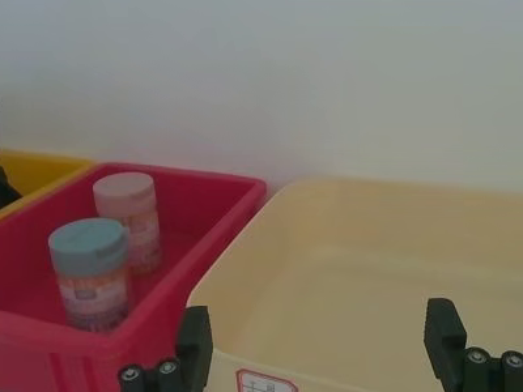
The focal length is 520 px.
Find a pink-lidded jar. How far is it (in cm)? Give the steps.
Pixel: (126, 196)
Edge pixels: (121, 172), (137, 273)
Size in pixels = sqrt((137 - 121)^2 + (273 - 172)^2) = 102 px
True size: about 8.8 cm
Depth = focal length * true size / size in pixels = 520 * 8.8 / 102 = 44.9 cm
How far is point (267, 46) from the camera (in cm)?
43.6
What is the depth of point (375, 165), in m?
0.455
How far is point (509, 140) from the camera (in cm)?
41.5
